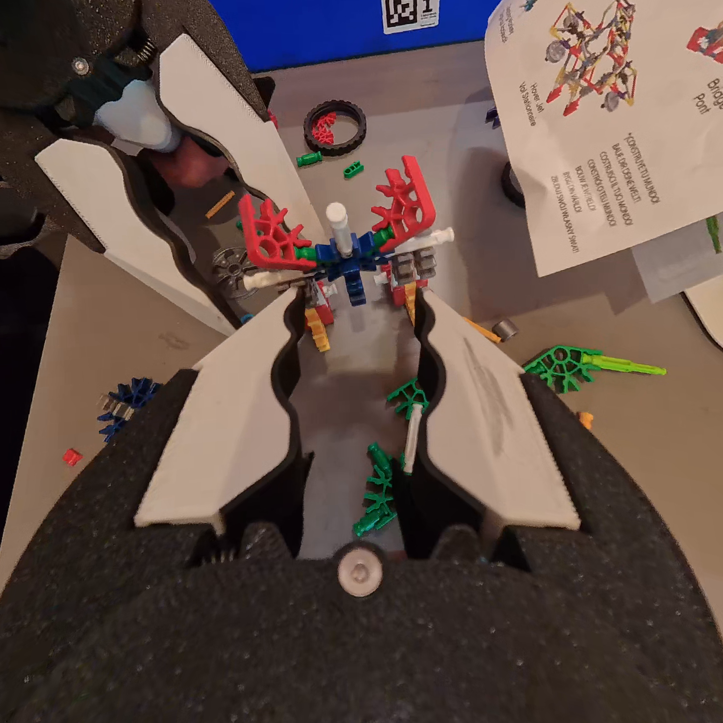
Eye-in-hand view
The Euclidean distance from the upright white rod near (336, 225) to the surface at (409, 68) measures 24.2 centimetres.
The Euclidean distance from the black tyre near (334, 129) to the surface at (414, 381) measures 19.7 centimetres.
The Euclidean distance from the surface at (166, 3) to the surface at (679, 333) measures 26.9 centimetres.
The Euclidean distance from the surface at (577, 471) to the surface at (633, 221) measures 8.1 centimetres.
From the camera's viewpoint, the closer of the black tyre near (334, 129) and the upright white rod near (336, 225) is the upright white rod.
